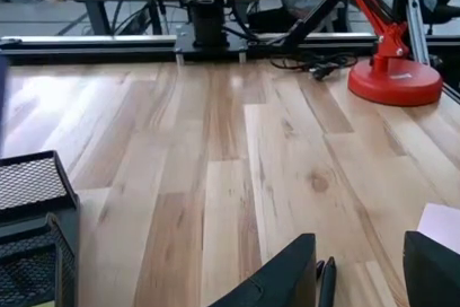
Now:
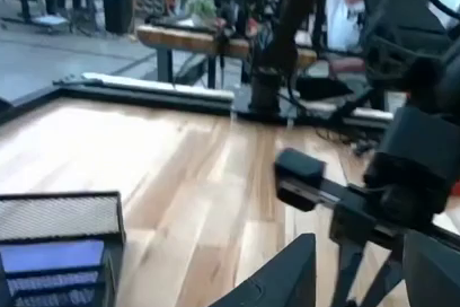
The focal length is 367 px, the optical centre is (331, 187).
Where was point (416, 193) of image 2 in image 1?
moved
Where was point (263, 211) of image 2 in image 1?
[224, 150]
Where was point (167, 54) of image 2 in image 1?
[98, 6]
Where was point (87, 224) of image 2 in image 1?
[30, 192]
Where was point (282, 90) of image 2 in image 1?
[229, 24]
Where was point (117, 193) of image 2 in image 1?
[53, 154]
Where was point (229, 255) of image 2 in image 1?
[194, 199]
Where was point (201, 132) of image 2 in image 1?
[146, 81]
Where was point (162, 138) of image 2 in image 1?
[104, 93]
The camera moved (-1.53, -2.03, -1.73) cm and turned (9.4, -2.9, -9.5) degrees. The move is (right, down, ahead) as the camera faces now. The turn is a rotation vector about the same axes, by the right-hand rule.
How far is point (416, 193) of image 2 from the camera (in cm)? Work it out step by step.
Same point in image 1: it moved, so can't triangulate
Depth ≈ 24.2 cm
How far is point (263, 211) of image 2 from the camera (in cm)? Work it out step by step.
Same point in image 1: (224, 150)
Lens distortion: small
Without the rotation = (224, 150) rotated by (-9.4, 2.9, 9.5) degrees = (247, 195)
Shift in x = 247 - 263 = -16 px
Pixels from centre = 247 - 331 = -84 px
Depth = (focal length * move right - pixels from centre * move ahead) / shift = (367 * (-1.53) - (-84) * (-1.73)) / (-16) = (-561.51 - 145.32) / (-16) = -706.83 / (-16) = 44.2 cm
